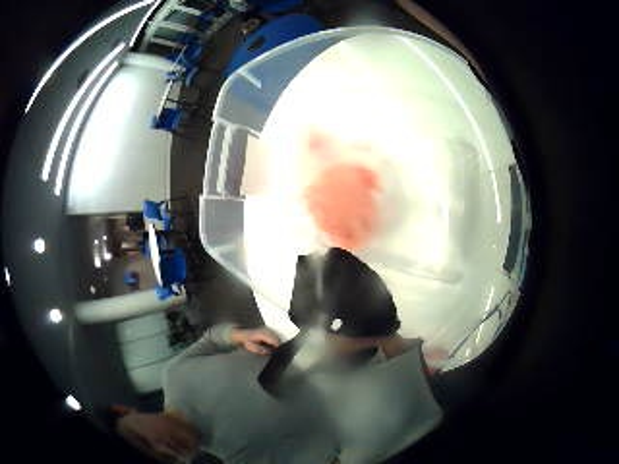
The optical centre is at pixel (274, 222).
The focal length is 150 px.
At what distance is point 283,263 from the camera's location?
0.592 ft

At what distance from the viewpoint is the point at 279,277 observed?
0.167 m

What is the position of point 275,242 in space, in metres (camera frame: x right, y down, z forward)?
(0.001, 0.029, 0.209)

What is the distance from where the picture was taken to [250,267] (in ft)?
0.590

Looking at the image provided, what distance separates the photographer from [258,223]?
22.3 cm

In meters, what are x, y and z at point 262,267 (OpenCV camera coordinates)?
(-0.015, 0.057, 0.180)

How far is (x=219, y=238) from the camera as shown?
0.219 meters

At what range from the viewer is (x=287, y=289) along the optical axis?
153mm

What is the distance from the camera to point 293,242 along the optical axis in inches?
7.71

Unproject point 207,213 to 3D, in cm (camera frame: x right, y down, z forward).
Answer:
(-9.6, -1.2, 20.5)

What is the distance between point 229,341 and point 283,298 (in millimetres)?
476

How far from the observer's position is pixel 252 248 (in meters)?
0.208

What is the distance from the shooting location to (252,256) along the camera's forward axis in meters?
0.197
